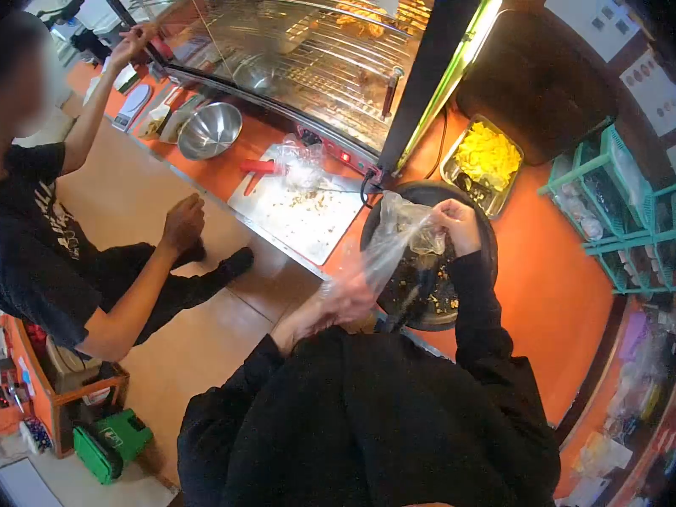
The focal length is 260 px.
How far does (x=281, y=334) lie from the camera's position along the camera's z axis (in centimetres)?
41.9

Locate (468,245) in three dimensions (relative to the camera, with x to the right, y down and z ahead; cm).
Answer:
(20.4, -1.4, 37.2)

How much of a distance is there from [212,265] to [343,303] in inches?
48.57

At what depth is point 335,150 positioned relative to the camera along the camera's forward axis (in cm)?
57.9

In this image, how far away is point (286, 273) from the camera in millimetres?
1361

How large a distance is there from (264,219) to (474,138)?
628 millimetres

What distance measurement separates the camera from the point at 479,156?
62.5 centimetres

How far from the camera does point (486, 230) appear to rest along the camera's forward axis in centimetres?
57.3

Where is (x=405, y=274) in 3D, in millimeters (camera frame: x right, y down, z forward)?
(157, 47, 589)

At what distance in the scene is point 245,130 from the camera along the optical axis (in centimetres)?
65.2

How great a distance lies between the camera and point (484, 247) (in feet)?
1.87

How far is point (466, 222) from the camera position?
37.5 cm

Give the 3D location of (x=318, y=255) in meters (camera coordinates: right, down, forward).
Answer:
(-0.046, 0.004, 0.608)

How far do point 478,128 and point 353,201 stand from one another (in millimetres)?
461

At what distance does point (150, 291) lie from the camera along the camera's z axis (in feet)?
1.45
